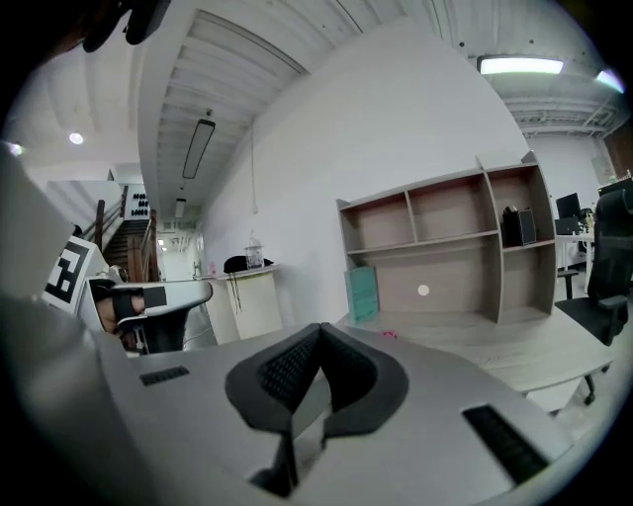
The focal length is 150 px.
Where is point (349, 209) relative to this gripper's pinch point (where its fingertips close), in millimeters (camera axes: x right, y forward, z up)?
(145, 574, 253)

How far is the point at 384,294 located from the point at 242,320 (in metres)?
0.782

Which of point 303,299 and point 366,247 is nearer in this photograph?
point 366,247

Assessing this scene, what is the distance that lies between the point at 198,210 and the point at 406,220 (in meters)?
4.642

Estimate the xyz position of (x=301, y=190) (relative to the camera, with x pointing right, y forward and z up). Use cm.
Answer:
(-13.5, 100.6, 43.4)

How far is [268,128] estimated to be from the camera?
4.008ft

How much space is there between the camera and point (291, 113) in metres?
1.017

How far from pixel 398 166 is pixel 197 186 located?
351.0 centimetres

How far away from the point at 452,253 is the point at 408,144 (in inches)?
21.18

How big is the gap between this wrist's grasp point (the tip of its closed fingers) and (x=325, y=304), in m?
0.904

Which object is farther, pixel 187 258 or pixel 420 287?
pixel 187 258

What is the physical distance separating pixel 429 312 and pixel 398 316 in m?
0.153

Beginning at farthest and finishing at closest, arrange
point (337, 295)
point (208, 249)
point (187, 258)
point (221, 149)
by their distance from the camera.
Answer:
point (187, 258) → point (208, 249) → point (221, 149) → point (337, 295)

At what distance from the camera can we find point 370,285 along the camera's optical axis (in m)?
0.697

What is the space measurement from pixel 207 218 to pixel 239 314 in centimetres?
309.6

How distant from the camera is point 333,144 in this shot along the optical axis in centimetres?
81.1

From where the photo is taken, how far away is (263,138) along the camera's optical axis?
1277mm

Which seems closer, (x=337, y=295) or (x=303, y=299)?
(x=337, y=295)

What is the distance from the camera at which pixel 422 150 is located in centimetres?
53.0

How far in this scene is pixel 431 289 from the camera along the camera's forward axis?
56.9cm

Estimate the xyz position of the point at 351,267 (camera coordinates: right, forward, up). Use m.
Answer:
(0.151, 0.707, -0.076)

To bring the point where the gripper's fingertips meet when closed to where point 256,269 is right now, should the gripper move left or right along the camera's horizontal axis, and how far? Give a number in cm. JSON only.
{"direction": "left", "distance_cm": 31.3}

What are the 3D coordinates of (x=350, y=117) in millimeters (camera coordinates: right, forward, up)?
(184, 717, 818)

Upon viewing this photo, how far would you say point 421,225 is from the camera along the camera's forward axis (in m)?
0.578

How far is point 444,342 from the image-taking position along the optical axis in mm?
360

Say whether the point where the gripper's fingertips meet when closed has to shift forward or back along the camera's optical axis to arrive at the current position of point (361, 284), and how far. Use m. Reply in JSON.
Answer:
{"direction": "forward", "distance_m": 0.561}

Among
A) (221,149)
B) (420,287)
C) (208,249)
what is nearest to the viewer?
(420,287)
